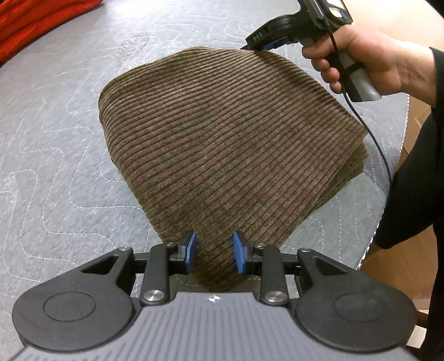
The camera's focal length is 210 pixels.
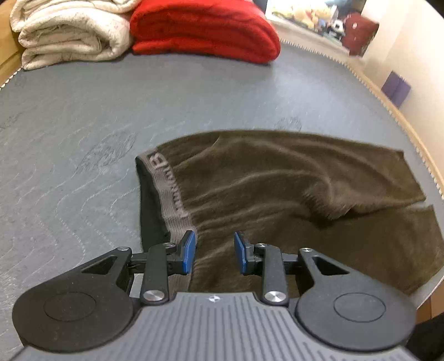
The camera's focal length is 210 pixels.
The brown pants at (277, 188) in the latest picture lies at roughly 0.350m from the camera.
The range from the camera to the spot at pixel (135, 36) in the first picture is 0.347m.
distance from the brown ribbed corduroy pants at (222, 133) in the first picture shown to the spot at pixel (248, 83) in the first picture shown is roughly 0.080m
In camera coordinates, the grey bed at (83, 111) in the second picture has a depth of 0.404m.
